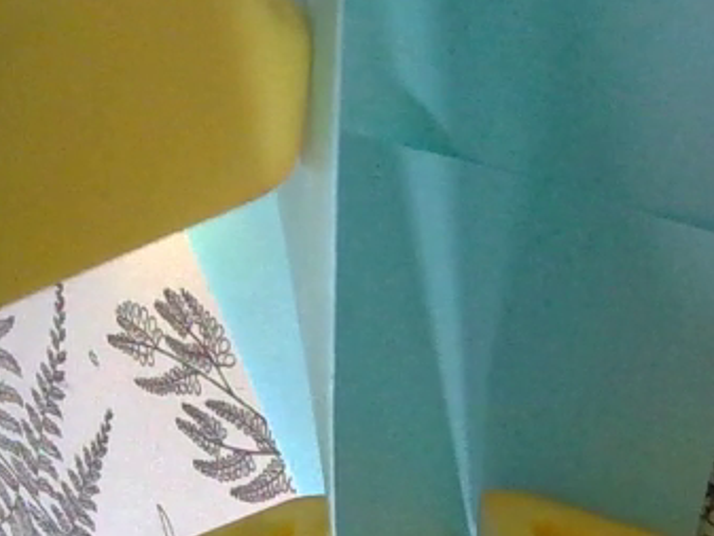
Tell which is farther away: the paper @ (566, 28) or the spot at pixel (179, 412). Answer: spot at pixel (179, 412)
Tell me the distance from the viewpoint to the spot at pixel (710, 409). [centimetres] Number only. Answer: 7.7
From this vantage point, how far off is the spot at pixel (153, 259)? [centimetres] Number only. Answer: 13.8
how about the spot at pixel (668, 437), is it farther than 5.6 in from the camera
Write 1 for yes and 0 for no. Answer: 0
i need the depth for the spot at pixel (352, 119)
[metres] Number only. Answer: 0.091
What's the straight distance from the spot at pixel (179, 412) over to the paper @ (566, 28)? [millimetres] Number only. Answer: 89
